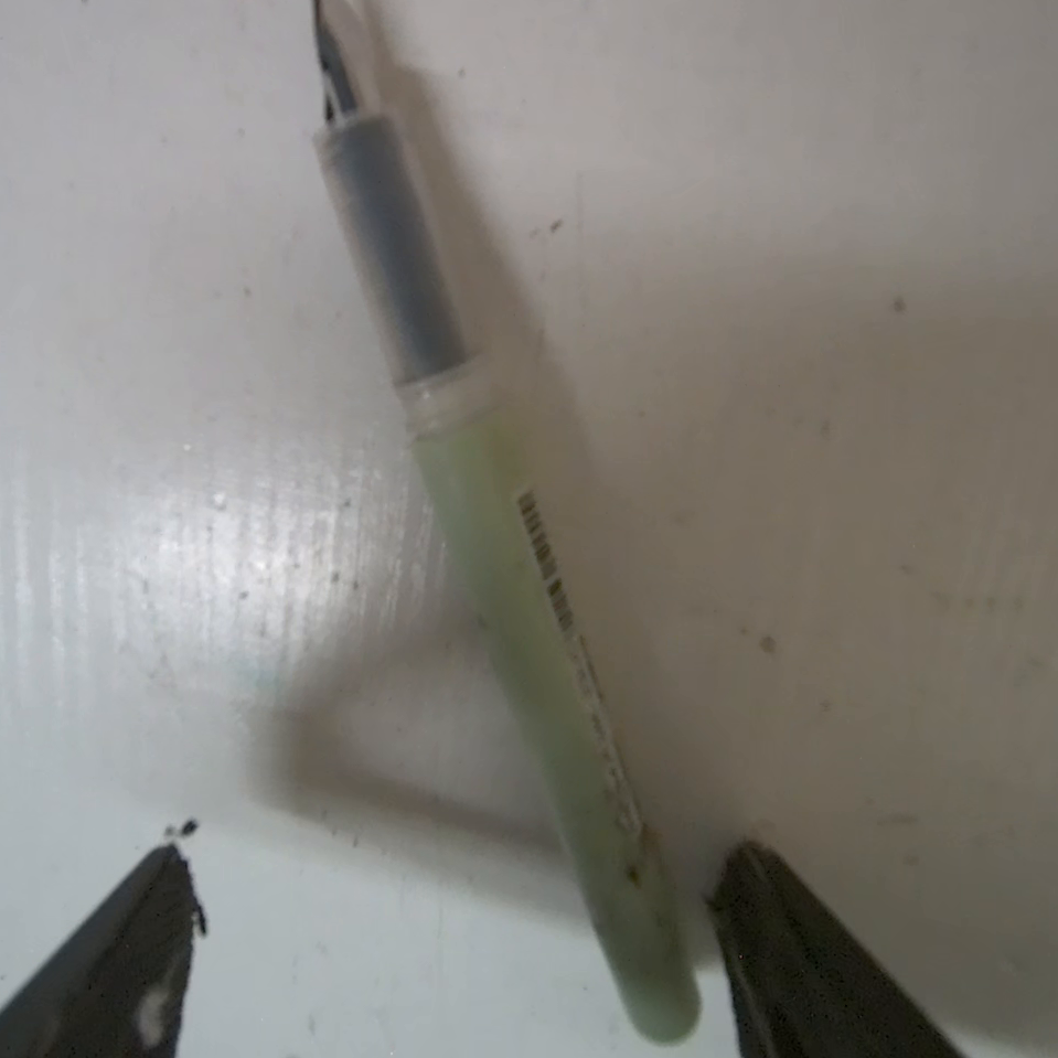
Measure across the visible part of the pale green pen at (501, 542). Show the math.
True span ~ 12.7 cm
Edge pixels: (309, 12), (681, 1040)
Span in pixels = sqrt((681 - 309)**2 + (1040 - 12)**2) = 1093 px
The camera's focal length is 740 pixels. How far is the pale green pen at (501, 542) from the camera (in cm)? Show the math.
Distance = focal length * true span / span in pixels = 740 * 12.7 / 1093 = 8.6 cm
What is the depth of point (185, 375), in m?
0.093
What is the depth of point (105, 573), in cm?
10.3
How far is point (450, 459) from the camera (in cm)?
8.6
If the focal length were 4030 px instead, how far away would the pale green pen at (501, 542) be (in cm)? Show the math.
Distance = focal length * true span / span in pixels = 4030 * 12.7 / 1093 = 46.8 cm
